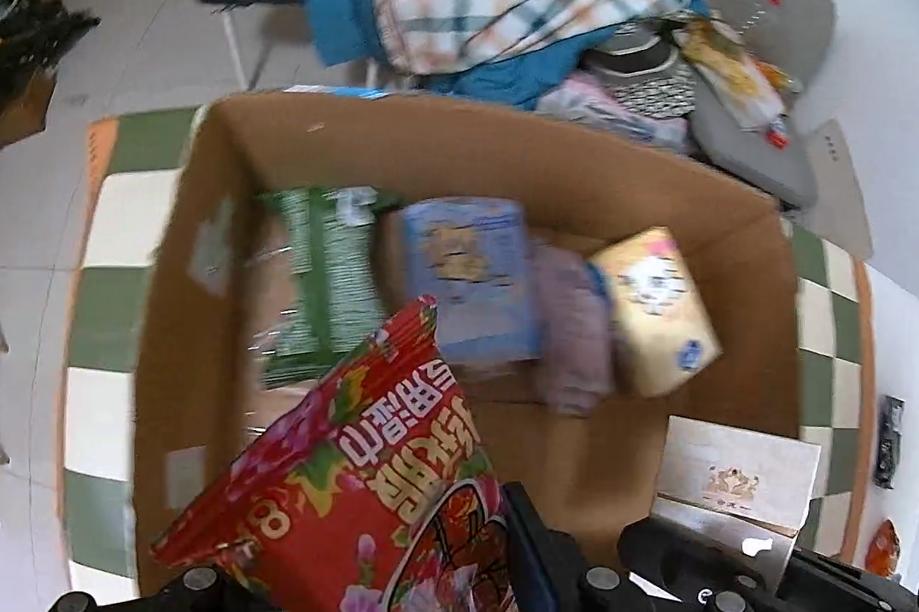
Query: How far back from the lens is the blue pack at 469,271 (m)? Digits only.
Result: 0.237
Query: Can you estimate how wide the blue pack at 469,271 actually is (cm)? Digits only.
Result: 6.9
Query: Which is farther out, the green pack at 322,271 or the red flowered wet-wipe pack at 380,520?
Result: green pack
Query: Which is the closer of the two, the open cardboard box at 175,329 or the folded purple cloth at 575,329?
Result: open cardboard box
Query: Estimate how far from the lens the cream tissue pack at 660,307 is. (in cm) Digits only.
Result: 23.4
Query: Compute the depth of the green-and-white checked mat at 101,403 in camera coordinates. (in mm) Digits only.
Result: 264
